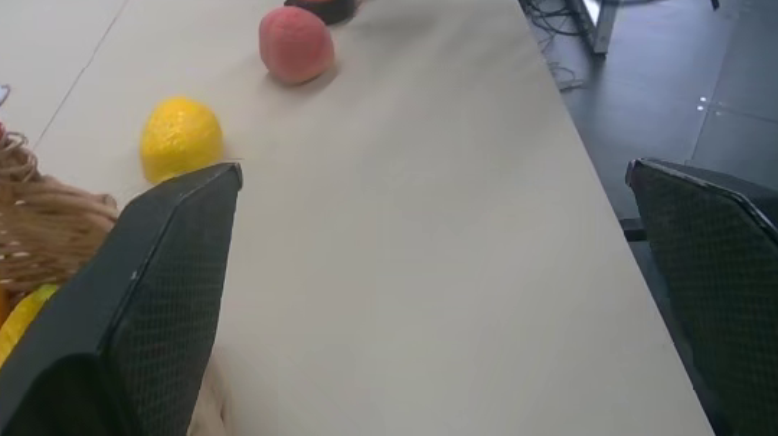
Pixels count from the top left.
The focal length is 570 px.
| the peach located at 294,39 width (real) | 0.055 meters |
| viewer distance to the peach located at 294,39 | 0.428 meters |
